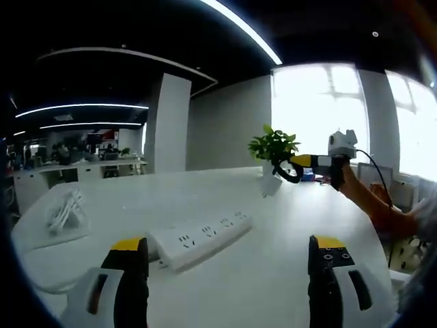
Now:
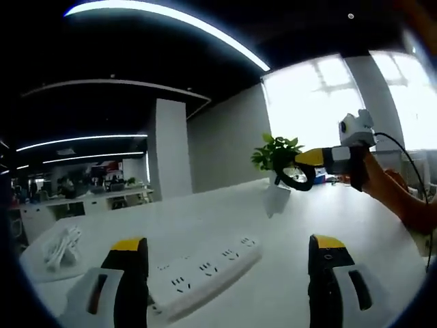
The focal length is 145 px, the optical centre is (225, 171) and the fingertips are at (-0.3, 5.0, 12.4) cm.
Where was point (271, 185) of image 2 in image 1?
[265, 174]
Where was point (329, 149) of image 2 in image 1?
[316, 156]
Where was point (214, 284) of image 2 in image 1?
[214, 244]
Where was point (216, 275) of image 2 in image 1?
[215, 237]
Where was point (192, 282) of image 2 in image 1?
[196, 240]
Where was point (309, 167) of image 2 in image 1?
[299, 166]
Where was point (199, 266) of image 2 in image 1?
[201, 228]
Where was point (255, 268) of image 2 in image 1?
[245, 236]
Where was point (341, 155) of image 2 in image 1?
[324, 162]
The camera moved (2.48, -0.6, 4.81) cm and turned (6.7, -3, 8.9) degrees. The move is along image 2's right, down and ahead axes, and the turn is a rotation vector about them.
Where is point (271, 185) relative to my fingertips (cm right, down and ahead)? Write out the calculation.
Same point in image 1: (265, 174)
Lens distortion: small
Without the rotation = (265, 174) rotated by (-6.7, 3, -8.9) degrees = (275, 184)
Parallax in x = 275 − 271 = 4 px, too small to triangulate
Estimated depth ≈ 24.9 cm
Right of the camera ≈ 8.3 cm
Down from the camera ≈ 2.5 cm
Offset = (right, down, depth) − fingertips = (8.3, 2.5, 24.9) − (-0.3, 5.0, 12.4) = (8.6, -2.5, 12.5) cm
Would the fingertips close on that exact spot? no
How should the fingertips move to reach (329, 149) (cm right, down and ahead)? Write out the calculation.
Same point in image 1: (316, 156)
Lens distortion: too large to triangulate
Estimated depth ≈ 18.6 cm
Right of the camera ≈ 16.7 cm
Down from the camera ≈ -3.6 cm
Offset = (right, down, depth) − fingertips = (16.7, -3.6, 18.6) − (-0.3, 5.0, 12.4) = (17.0, -8.6, 6.2) cm
Would the fingertips close on that exact spot? no
